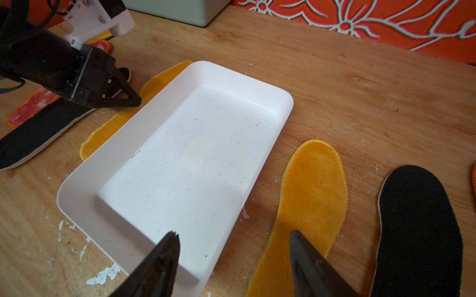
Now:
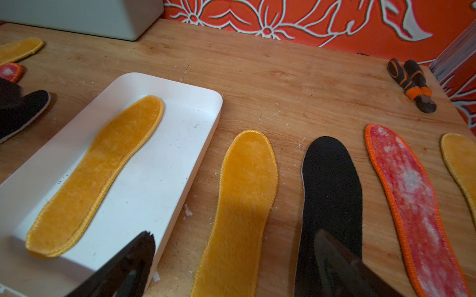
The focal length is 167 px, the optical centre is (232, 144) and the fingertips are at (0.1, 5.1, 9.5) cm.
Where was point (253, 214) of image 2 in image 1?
[316, 237]
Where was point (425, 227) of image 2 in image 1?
out of view
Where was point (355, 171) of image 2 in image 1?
[453, 219]
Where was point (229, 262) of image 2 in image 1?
[287, 282]
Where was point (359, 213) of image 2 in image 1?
[455, 274]
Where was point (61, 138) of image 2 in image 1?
[140, 117]
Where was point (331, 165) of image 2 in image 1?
[419, 203]
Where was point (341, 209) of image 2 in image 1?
[429, 261]
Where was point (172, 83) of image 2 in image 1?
[240, 75]
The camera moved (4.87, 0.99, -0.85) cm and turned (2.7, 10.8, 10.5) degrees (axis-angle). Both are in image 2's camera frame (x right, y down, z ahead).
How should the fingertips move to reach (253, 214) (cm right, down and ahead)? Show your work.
Same point in image 1: (316, 237)
Lens distortion: small
Corrected for the turn = (316, 237) rotated by (-2.7, -10.8, -10.5) degrees = (296, 226)
Shift in x = 296 - 253 = 43 px
Pixels from centre = 296 - 232 = 64 px
Depth = (focal length × move right - pixels from centre × move ahead) / shift = (167 × 4.87 - 64 × (-0.85)) / 43 = (813.29 - (-54.4)) / 43 = 867.69 / 43 = 20.2 cm
Right of the camera ≈ 2.4 cm
Down from the camera ≈ 7.9 cm
From the fingertips = (right, down, depth) - fingertips = (2.4, 7.9, 20.2) - (0.1, 5.1, 9.5) = (2.3, 2.8, 10.7) cm
If I closed now, would that point be between the fingertips? no
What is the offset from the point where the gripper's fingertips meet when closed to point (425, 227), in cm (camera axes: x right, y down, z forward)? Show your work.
Same point in image 1: out of view, so can't triangulate
Estimated depth ≈ 20.5 cm
Right of the camera ≈ 23.7 cm
Down from the camera ≈ 9.6 cm
From the fingertips = (right, down, depth) - fingertips = (23.7, 9.6, 20.5) - (0.1, 5.1, 9.5) = (23.6, 4.5, 11.0) cm
If I closed now, would that point be between the fingertips? no
